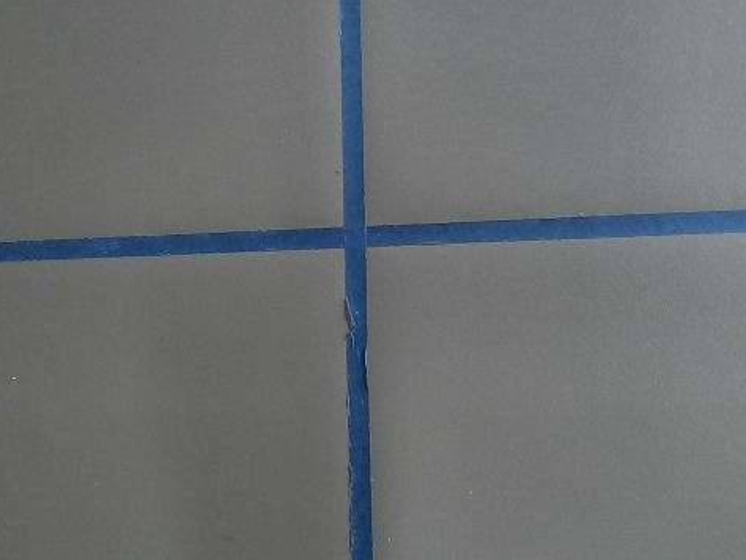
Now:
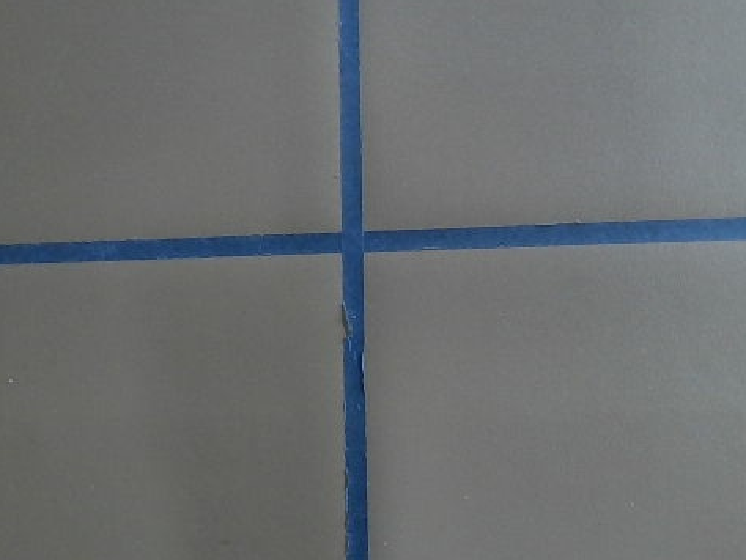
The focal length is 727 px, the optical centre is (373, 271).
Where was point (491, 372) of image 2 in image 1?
[495, 366]
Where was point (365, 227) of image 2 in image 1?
[368, 222]
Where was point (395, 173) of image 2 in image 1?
[398, 168]
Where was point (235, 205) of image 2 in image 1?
[237, 201]
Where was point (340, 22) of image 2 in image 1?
[341, 16]
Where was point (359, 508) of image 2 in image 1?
[363, 504]
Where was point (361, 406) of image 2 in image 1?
[364, 402]
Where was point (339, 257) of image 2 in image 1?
[341, 252]
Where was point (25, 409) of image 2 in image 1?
[29, 407]
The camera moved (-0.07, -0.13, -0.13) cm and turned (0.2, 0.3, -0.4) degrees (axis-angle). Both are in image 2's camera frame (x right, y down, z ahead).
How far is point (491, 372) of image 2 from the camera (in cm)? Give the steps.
Match in image 1: (495, 366)
Lens distortion: small
Without the rotation = (495, 366) rotated by (-0.2, -0.3, 0.4) degrees = (490, 369)
Shift in y = 369 - 372 = -3 px, too small to triangulate
Depth ~ 33.5 cm
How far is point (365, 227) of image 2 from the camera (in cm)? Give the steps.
Match in image 1: (368, 222)
Lens distortion: small
Without the rotation = (368, 222) rotated by (-0.2, -0.3, 0.4) degrees = (365, 224)
Shift in y = 224 - 227 = -3 px, too small to triangulate
Depth ~ 34.4 cm
